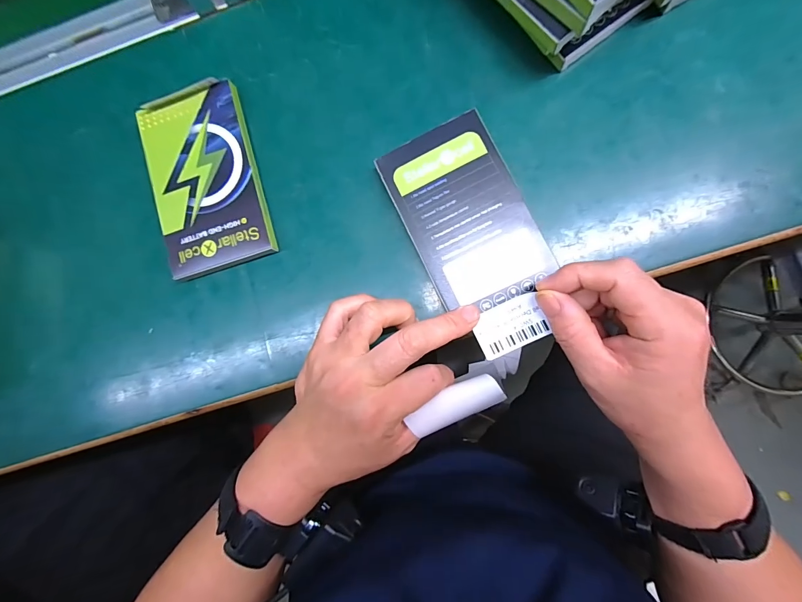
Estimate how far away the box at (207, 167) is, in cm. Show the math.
Opposite edges: (180, 90), (227, 266)
Actual size: about 13.7 cm
Size in the image = sqrt((227 - 180)^2 + (266 - 90)^2) = 182 px
Focal length: about 350 px
Depth = focal length * actual size / size in the image = 350 * 13.7 / 182 = 26.3 cm
